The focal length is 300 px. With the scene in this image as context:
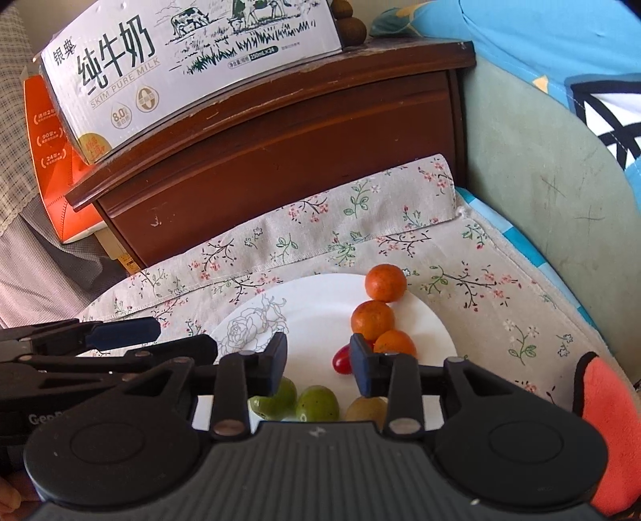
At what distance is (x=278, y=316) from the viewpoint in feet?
0.835

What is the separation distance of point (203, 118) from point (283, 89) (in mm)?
79

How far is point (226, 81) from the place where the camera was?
267 millimetres

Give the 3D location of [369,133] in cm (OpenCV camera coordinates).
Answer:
(5.5, -14.3, 28.7)

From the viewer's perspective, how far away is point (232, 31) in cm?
23.2

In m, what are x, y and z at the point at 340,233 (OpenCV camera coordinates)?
(0.025, -0.038, 0.312)

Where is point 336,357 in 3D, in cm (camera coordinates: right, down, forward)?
(1.4, 6.0, 20.0)

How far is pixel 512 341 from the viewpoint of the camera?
0.185 m

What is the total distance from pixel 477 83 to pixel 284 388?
13.31 inches

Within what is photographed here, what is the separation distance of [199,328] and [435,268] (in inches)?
9.28

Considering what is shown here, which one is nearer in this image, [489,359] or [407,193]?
[489,359]

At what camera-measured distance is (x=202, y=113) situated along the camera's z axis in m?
0.234

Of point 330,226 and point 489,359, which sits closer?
point 489,359

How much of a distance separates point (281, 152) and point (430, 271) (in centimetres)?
18.7

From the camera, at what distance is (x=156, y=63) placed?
0.775 ft

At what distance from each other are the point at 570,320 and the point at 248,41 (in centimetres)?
40.1

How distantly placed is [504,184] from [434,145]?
9.1 cm

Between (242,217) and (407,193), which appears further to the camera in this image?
(242,217)

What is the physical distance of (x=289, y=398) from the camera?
180 millimetres

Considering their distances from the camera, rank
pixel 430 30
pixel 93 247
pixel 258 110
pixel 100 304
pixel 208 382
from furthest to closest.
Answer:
pixel 93 247
pixel 100 304
pixel 430 30
pixel 258 110
pixel 208 382

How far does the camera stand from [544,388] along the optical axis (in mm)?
147

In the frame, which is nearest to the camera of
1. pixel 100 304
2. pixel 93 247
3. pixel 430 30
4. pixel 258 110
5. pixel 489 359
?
pixel 489 359

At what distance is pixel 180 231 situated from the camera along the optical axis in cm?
33.2
